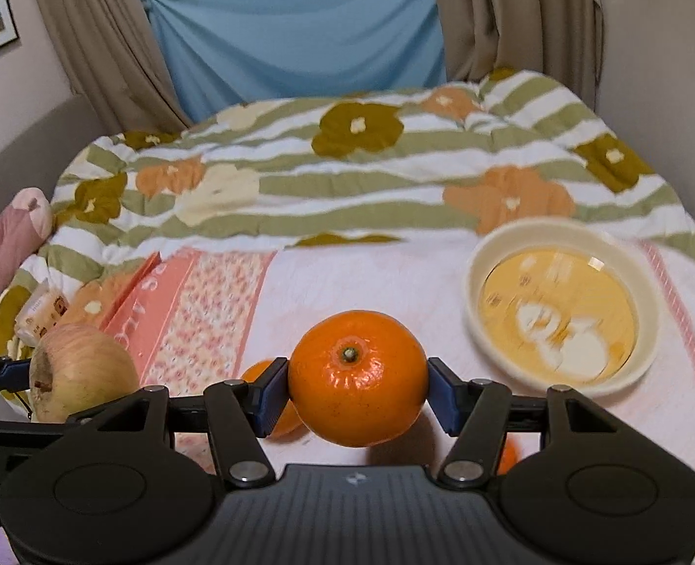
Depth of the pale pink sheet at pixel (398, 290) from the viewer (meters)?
0.358 meters

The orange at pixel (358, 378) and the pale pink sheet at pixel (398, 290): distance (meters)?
0.248 meters

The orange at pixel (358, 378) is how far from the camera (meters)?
0.116 meters

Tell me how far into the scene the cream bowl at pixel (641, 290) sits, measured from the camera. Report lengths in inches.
10.6 inches

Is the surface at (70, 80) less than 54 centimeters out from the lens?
no

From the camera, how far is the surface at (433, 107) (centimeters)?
99.0 centimeters

